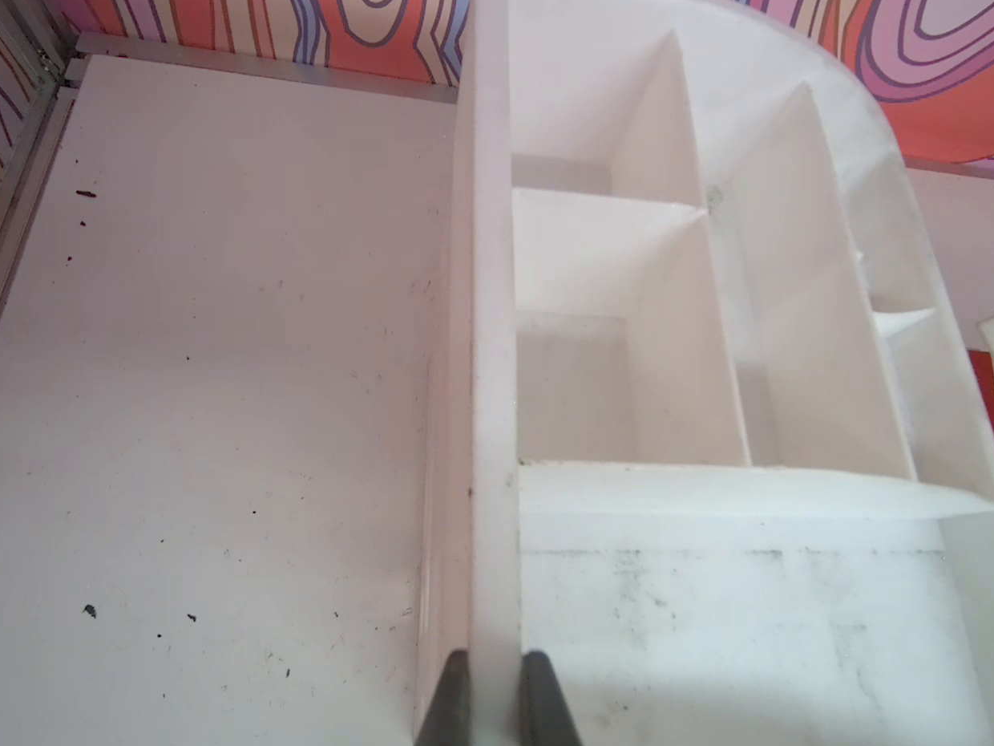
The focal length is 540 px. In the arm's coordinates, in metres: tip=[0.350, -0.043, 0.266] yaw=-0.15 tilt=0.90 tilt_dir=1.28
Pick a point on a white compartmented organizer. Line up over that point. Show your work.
White compartmented organizer: at (723, 507)
Going straight down, the gripper lands at: (494, 684)
Gap right in the picture ≈ 0.072 m
Gap up in the picture ≈ 0.038 m
Picture right, in the arm's axes = (cos(yaw), sin(yaw)) = (cos(-0.15), sin(-0.15)) = (0.989, -0.149)
Picture up, in the arm's axes = (-sin(yaw), cos(yaw)) = (0.149, 0.989)
Move = gap right * picture right + gap up * picture up = 0.072 * (0.989, -0.149) + 0.038 * (0.149, 0.989) = (0.077, 0.027) m
Goal = tip + move = (0.350, -0.043) + (0.077, 0.027) = (0.427, -0.016) m
Distance to move = sqrt(0.077^2 + 0.027^2) = 0.082 m
Already lined up (within 0.02 m)? 0.082 >= 0.02, so no
